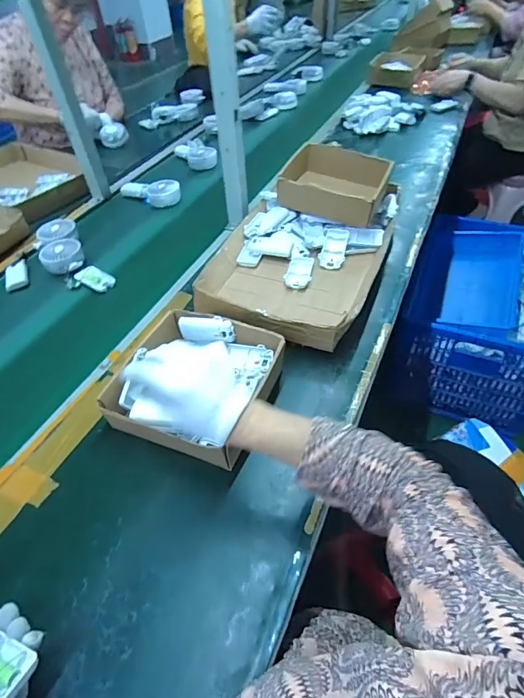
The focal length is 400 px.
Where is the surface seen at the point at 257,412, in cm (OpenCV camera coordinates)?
(-0.5, 6.5, 41.1)

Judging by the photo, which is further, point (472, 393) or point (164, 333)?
point (472, 393)

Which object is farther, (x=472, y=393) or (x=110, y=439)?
(x=472, y=393)

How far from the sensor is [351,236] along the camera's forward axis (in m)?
0.852

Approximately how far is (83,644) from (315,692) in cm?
28.1

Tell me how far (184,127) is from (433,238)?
38.96 inches

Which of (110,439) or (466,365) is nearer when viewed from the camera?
(110,439)

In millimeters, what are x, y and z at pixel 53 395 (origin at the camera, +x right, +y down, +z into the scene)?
(-357, 80, 691)

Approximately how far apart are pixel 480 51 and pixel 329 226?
1.806 meters

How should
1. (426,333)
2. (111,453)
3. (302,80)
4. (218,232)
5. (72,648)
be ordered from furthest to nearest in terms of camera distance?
(302,80), (426,333), (218,232), (111,453), (72,648)

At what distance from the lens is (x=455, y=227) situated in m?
1.494

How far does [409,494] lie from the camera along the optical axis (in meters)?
0.367

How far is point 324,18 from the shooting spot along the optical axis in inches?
82.97

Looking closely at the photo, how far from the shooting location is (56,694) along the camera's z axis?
398 millimetres

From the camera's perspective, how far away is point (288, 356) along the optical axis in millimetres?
683

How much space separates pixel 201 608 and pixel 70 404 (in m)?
0.368

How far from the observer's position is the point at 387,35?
208.7 centimetres

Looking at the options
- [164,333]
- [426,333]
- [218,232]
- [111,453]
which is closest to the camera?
[111,453]

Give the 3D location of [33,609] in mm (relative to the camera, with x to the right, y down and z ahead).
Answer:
(-252, 287, 446)

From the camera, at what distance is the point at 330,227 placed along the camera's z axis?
2.863ft

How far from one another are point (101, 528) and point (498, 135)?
1.750 m

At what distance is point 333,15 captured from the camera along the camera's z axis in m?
2.105

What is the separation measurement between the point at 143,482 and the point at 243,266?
1.556 feet
